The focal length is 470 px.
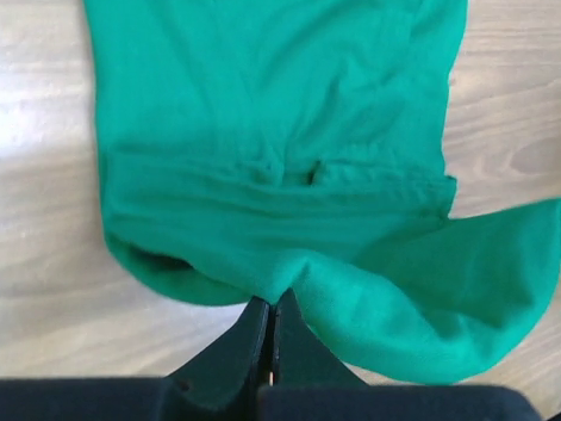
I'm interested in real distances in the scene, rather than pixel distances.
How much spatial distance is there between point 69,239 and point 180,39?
0.377 feet

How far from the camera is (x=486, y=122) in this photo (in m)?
0.35

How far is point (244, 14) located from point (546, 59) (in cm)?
26.3

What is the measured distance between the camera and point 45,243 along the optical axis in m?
0.23

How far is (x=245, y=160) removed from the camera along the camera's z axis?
264mm

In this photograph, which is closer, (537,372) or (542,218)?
(542,218)

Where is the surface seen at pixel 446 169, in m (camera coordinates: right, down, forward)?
(0.121, -0.029, 0.340)

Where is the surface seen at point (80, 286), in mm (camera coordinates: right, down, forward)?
(-101, 39, 237)

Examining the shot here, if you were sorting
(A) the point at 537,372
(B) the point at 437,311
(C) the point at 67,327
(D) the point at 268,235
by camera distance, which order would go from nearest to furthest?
(B) the point at 437,311, (C) the point at 67,327, (D) the point at 268,235, (A) the point at 537,372

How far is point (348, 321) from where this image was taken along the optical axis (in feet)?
0.55

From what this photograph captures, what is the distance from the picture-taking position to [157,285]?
23.7cm

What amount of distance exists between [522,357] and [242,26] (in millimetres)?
364

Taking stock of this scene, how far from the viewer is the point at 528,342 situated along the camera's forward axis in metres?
0.41

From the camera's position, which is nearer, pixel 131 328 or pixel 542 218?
pixel 542 218

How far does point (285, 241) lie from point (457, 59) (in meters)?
0.19

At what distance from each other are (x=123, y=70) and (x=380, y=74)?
0.515 ft

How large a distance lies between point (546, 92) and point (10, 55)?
0.38 meters

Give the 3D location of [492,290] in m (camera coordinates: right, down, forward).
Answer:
(0.097, 0.037, 0.209)

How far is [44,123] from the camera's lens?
22.4cm

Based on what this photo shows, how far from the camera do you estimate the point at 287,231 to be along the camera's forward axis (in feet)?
0.90

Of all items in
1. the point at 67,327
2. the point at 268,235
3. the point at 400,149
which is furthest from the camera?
the point at 400,149

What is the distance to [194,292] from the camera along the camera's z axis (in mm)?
226

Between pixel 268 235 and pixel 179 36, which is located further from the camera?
pixel 268 235
